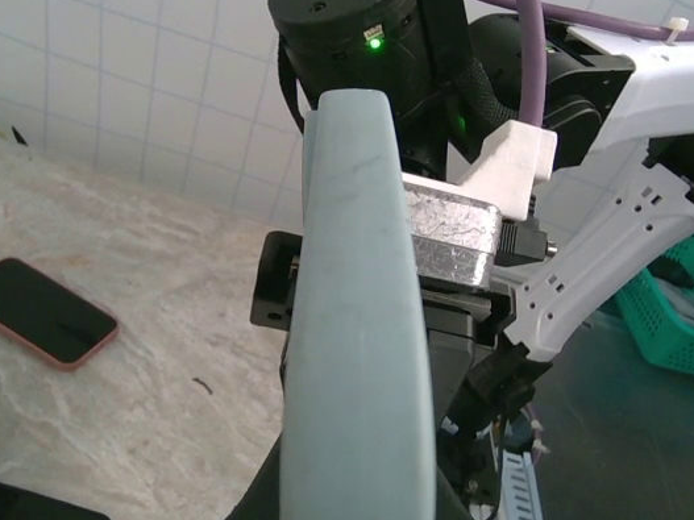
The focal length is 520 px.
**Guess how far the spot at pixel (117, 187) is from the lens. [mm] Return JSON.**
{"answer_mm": 697}

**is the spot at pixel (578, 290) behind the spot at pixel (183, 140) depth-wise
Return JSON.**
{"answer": false}

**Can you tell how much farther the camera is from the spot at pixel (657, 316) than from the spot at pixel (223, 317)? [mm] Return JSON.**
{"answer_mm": 177}

